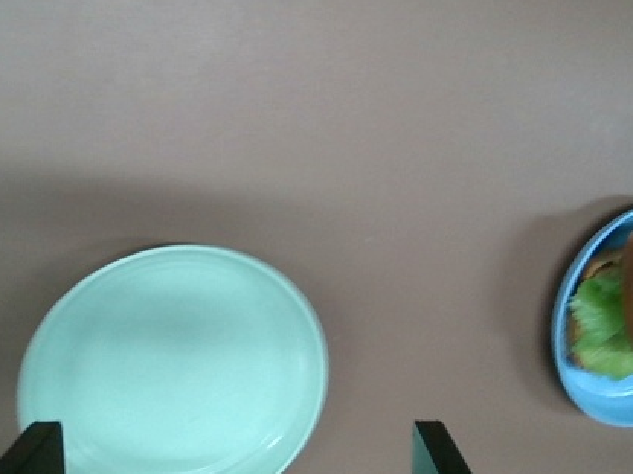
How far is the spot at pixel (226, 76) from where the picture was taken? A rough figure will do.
38 centimeters
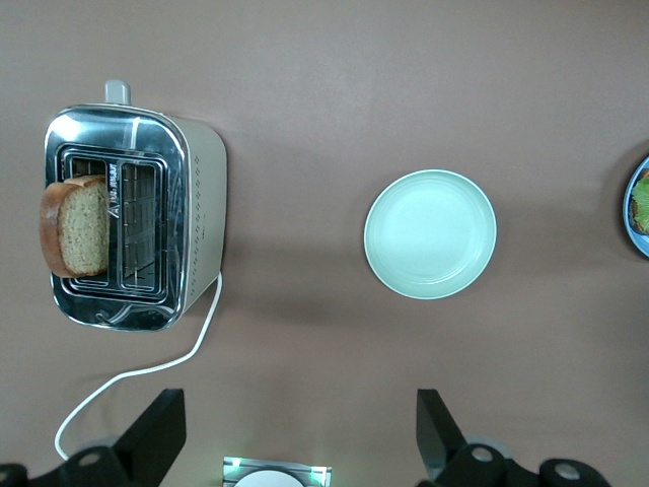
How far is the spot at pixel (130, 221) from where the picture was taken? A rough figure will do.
44 centimeters
